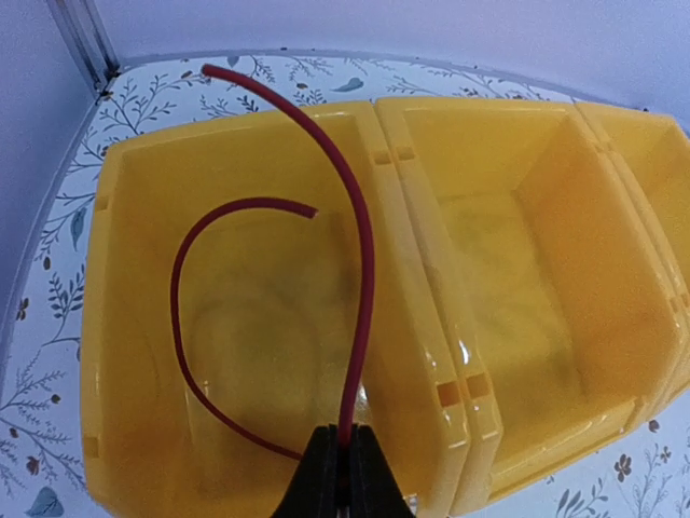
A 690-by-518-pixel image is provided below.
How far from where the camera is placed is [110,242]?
0.382ft

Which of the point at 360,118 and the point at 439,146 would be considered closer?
the point at 360,118

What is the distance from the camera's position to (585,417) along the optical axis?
0.450 ft

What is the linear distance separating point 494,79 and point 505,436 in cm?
28.9

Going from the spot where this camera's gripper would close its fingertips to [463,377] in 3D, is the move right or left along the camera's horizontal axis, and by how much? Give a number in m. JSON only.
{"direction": "right", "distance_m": 0.036}

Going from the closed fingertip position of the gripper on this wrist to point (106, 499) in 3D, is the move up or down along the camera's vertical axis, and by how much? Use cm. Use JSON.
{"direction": "down", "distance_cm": 2.4}

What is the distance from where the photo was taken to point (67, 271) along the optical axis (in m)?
0.190

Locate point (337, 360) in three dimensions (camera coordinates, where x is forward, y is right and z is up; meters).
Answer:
(0.177, -0.002, -0.053)

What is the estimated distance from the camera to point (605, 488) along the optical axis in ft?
0.491

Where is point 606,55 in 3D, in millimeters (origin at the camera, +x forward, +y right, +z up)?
(274, 275, 206)

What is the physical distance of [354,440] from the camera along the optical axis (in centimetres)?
8.3

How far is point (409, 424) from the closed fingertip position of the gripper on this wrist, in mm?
37

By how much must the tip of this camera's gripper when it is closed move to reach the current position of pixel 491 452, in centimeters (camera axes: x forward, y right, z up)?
(0.5, 4.7, -1.1)

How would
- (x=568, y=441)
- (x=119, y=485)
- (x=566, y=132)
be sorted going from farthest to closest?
(x=566, y=132), (x=568, y=441), (x=119, y=485)

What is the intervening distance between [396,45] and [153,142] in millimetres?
265

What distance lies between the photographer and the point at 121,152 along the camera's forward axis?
13.2 centimetres

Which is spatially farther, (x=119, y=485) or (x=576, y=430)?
(x=576, y=430)

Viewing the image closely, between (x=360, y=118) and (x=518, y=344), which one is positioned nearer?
(x=360, y=118)

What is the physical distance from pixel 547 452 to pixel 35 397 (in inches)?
10.70

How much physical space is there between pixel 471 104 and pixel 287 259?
12.4 centimetres

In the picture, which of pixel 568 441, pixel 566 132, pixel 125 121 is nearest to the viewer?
pixel 568 441

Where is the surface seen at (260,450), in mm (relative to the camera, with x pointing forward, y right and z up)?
(156, -39, -94)

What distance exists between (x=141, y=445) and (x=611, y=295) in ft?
0.727

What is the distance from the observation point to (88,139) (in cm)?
23.7

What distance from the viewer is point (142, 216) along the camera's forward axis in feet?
0.482

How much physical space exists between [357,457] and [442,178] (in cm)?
15.9

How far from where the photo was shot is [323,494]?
6.1 cm
